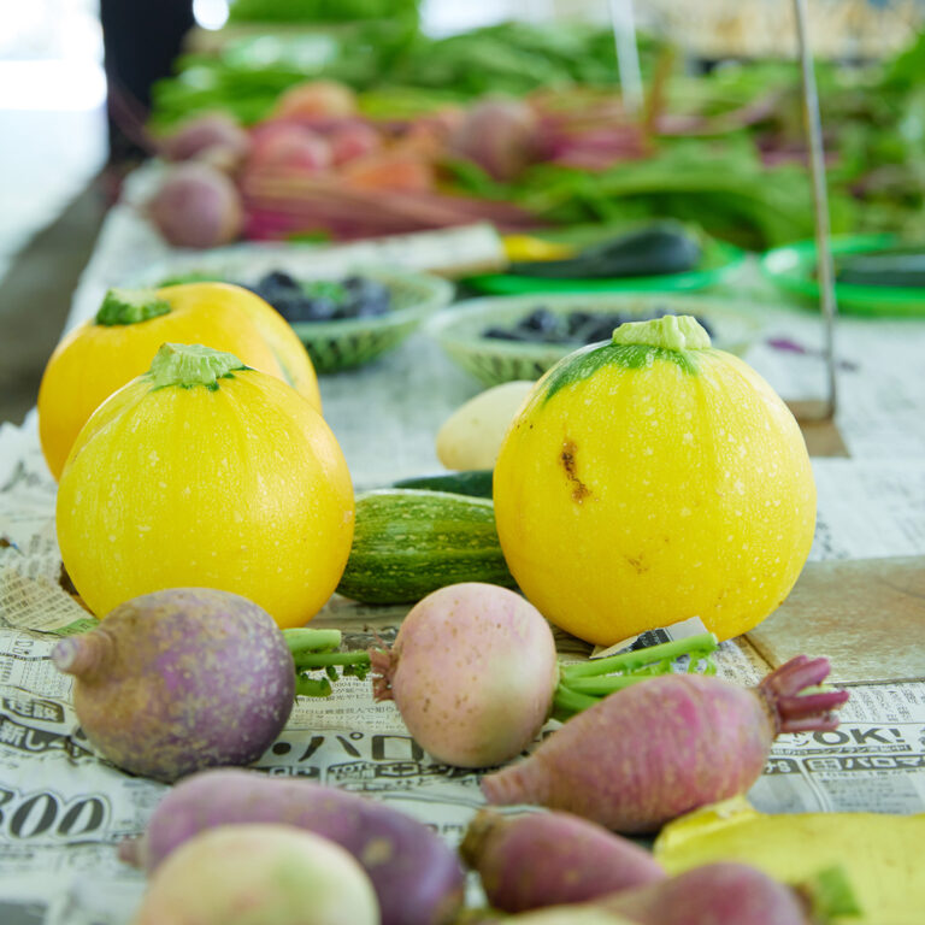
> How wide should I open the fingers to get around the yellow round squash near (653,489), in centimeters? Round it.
12 cm
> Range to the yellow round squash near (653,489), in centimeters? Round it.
65 cm
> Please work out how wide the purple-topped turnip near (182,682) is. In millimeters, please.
79 mm
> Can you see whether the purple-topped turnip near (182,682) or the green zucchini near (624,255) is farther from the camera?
the green zucchini
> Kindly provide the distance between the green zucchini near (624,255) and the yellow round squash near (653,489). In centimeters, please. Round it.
57 cm
